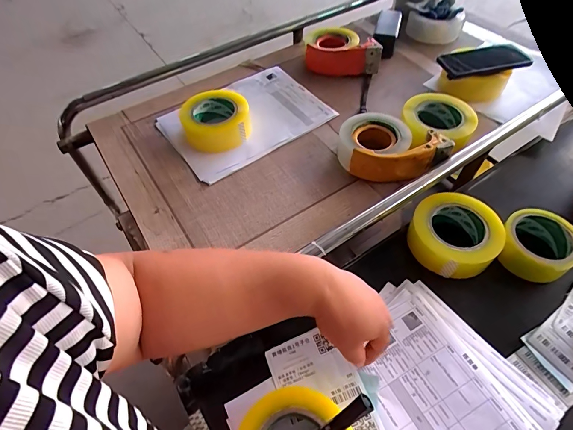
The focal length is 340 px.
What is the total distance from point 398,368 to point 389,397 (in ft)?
0.116

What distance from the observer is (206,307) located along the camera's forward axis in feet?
1.095

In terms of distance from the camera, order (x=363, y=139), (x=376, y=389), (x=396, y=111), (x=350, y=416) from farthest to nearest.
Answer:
(x=396, y=111) → (x=363, y=139) → (x=376, y=389) → (x=350, y=416)

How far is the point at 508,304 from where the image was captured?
47.2cm

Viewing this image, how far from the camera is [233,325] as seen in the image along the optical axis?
34.1cm

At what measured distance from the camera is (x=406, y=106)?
24.08 inches

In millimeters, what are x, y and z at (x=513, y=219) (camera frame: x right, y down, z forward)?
(332, 6, 499)

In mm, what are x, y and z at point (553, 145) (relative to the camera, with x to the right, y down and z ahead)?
(499, -130, 640)

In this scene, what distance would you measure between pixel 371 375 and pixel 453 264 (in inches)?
7.25

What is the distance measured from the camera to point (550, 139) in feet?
2.097

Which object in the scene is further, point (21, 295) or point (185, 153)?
point (185, 153)

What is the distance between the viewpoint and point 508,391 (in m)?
0.396

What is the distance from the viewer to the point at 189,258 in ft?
1.153

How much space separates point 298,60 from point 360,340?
26.48 inches

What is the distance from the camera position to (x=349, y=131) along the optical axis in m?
0.593

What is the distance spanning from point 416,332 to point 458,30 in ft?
2.484

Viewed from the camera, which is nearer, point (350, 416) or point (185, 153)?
point (350, 416)

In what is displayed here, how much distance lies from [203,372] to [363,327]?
219mm

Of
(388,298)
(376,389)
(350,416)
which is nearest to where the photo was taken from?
(350,416)

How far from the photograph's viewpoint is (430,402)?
1.308ft

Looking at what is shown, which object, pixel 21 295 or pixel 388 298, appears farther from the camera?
pixel 388 298

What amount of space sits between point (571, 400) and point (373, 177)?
0.372m

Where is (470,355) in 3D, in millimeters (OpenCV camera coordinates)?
(227, 173, 422)
